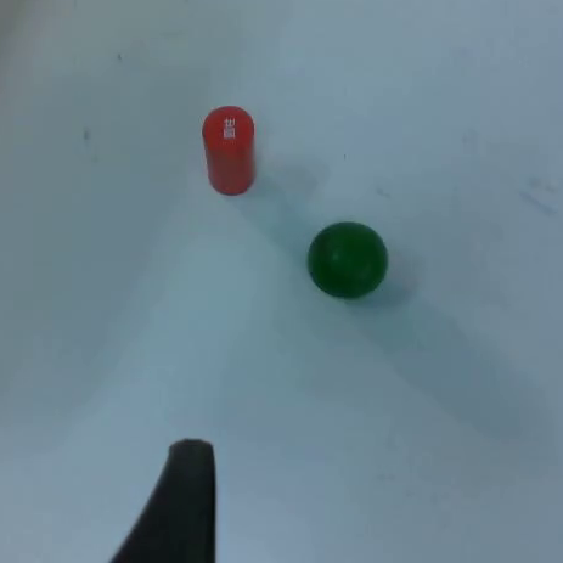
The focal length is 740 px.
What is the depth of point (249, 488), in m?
0.415
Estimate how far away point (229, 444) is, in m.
0.423
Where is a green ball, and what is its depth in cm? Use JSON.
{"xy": [347, 255], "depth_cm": 40.8}
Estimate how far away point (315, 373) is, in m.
0.431
